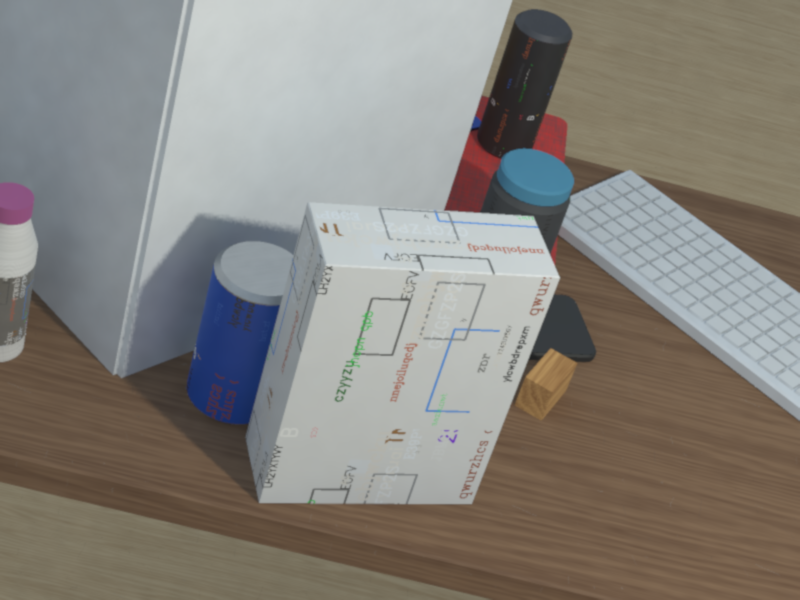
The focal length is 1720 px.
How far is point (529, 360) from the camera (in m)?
1.365
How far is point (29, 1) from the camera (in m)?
1.173
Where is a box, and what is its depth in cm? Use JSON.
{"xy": [396, 354], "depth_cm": 110.9}
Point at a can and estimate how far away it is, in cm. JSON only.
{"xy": [237, 329], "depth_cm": 116.8}
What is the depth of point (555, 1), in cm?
371.7
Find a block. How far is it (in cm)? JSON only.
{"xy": [545, 384], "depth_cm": 130.0}
